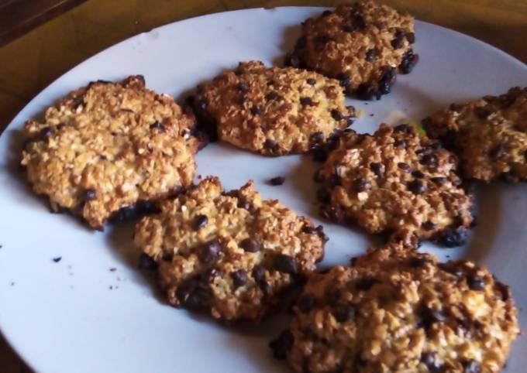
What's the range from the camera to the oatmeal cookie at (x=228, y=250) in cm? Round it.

35 centimetres

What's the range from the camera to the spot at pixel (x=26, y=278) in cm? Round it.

36 centimetres

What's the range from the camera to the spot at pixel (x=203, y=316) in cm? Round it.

35 centimetres

